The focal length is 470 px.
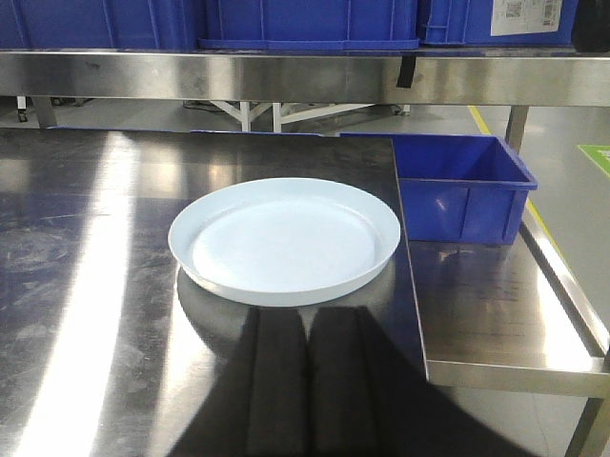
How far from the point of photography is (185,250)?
37.0 centimetres

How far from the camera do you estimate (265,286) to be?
1.123 ft

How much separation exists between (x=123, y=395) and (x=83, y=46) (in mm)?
602

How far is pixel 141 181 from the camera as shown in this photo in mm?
515

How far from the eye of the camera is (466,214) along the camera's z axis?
1.058 meters

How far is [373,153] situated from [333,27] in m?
0.280

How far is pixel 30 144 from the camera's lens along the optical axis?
624 millimetres

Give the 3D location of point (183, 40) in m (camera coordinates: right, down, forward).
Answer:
(-0.181, -0.259, 0.709)

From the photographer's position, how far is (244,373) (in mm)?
88

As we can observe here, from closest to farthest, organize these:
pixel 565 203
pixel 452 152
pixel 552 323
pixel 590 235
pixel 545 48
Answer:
pixel 545 48 < pixel 552 323 < pixel 452 152 < pixel 590 235 < pixel 565 203

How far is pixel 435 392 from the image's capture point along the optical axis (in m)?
0.081

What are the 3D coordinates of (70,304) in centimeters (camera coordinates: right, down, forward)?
(-16.5, 6.4, 33.4)

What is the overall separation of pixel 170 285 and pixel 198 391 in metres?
0.104

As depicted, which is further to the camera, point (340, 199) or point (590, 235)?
point (590, 235)

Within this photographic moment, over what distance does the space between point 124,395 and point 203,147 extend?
0.387 m

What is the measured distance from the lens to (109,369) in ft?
0.924

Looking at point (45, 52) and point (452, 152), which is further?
point (452, 152)

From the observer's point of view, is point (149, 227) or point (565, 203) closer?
point (149, 227)

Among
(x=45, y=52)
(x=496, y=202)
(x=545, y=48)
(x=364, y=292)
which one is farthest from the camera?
(x=496, y=202)

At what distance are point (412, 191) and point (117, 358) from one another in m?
0.841

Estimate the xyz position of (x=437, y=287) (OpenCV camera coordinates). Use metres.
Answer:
(0.278, 0.156, 0.993)

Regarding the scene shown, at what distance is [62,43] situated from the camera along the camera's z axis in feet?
2.305

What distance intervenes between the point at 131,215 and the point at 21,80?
1.121 ft
